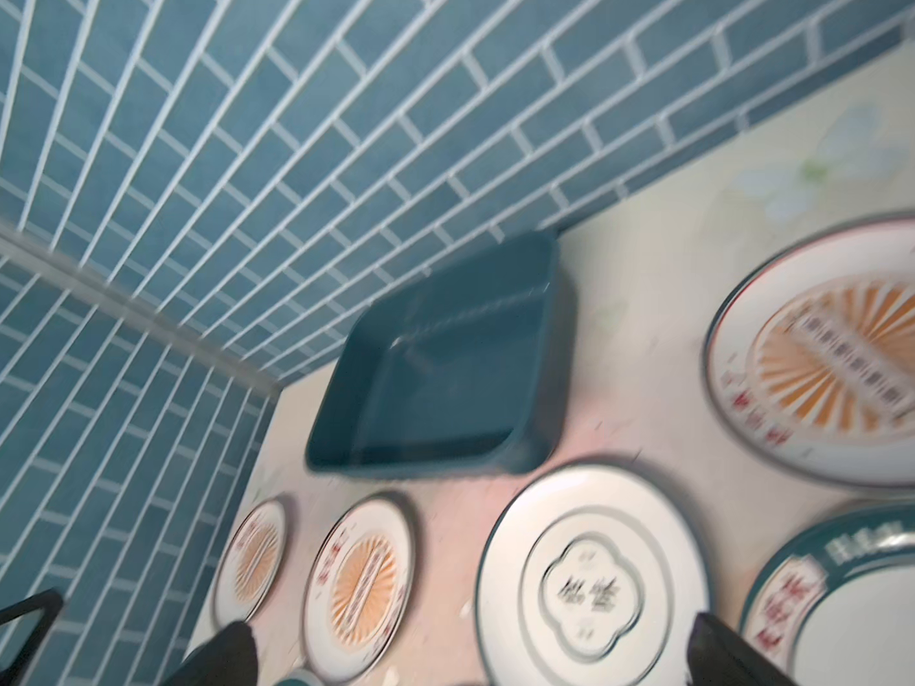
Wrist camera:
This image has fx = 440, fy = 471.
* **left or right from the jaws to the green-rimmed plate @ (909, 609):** right
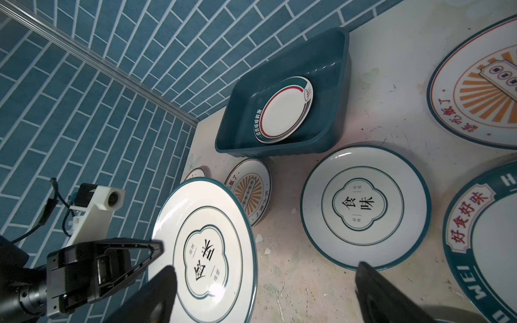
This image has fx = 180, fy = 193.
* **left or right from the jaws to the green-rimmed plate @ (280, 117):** right
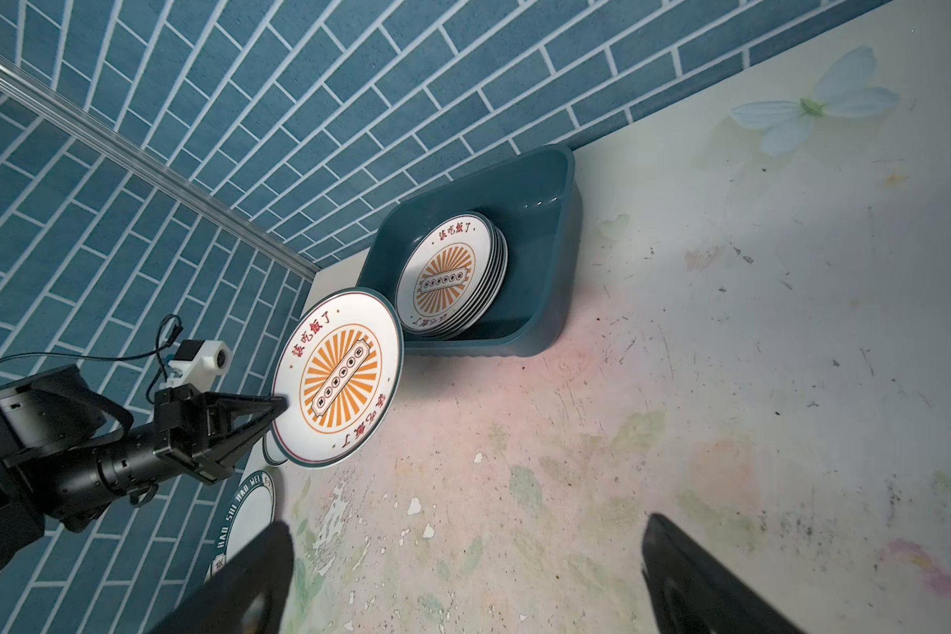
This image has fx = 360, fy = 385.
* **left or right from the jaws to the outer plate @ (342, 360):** left
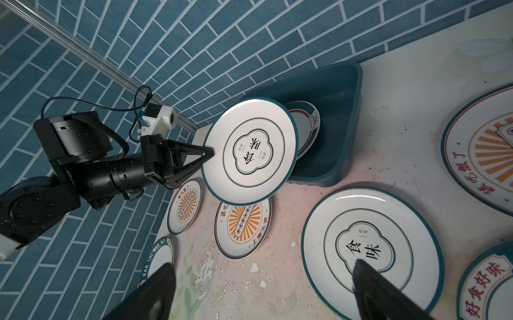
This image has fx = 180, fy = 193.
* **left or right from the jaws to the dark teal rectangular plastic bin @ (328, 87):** right
